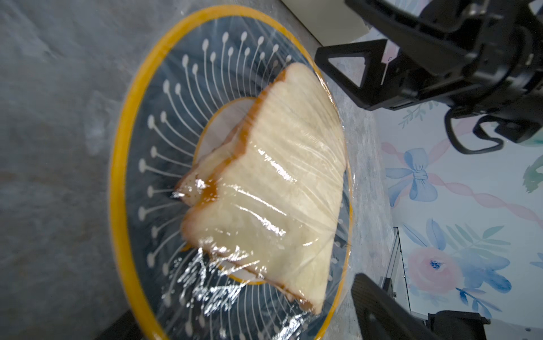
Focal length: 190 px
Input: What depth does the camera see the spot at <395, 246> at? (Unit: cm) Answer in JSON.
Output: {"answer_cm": 55.5}
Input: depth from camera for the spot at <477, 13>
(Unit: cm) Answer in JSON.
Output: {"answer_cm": 10.4}
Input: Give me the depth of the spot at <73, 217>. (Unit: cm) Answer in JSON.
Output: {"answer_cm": 7.4}
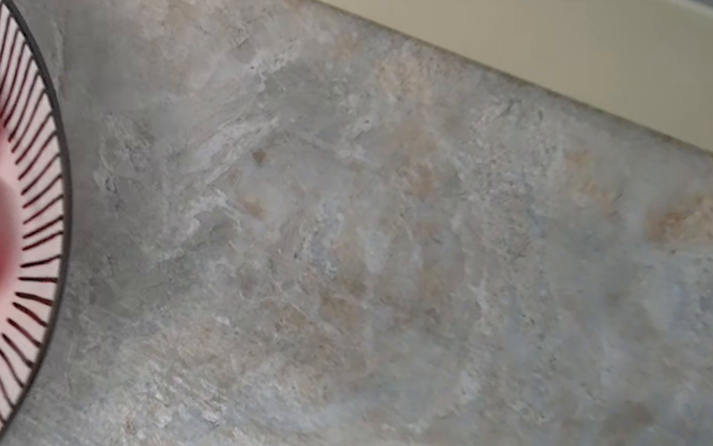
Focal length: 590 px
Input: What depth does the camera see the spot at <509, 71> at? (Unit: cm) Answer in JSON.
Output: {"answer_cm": 22.6}
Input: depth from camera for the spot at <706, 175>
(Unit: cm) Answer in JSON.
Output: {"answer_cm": 23.8}
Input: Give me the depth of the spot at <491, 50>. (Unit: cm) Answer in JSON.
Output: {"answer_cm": 22.0}
